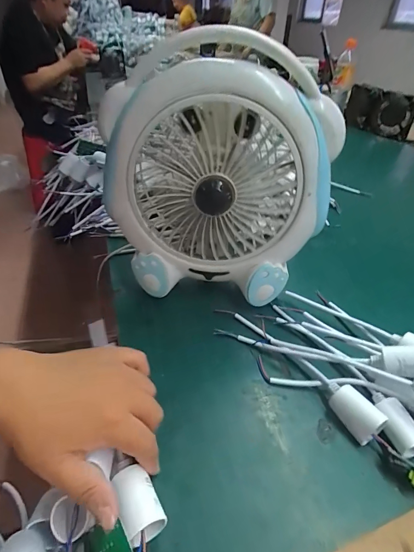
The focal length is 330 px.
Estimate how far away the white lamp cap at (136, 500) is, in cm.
23.5
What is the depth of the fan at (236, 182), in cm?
37.5
